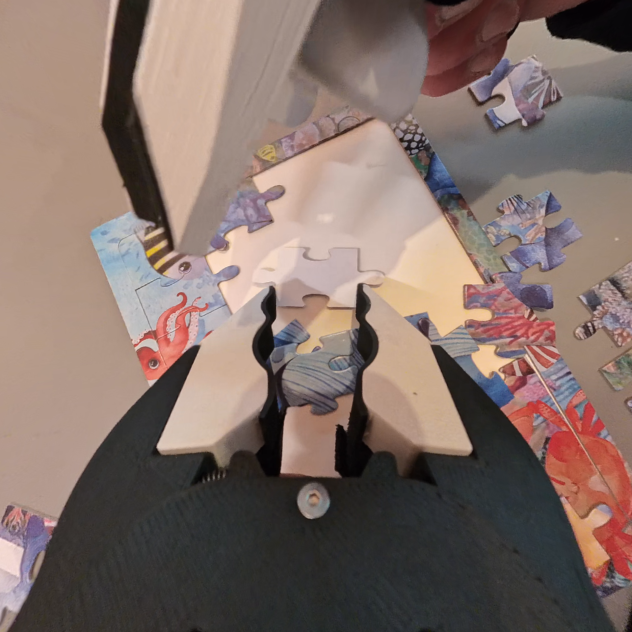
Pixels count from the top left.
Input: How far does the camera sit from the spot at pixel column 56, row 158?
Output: 6.9 inches
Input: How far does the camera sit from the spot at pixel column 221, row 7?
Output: 1.4 inches
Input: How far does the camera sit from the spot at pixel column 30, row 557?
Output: 5.7 inches
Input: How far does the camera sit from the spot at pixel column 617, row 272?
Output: 5.9 inches
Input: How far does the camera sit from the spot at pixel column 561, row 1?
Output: 3.8 inches
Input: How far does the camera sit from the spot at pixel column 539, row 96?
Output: 6.5 inches
